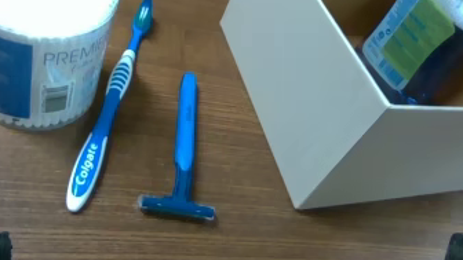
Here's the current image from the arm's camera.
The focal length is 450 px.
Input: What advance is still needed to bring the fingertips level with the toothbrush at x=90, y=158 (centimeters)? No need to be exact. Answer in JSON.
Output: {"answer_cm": 14}
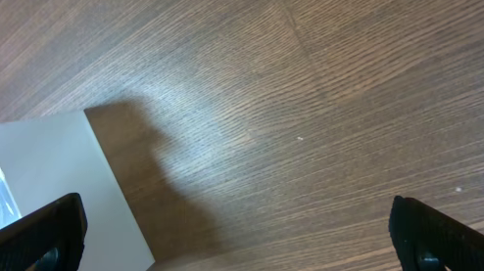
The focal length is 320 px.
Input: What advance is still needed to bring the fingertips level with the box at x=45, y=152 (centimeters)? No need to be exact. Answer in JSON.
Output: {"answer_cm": 17}
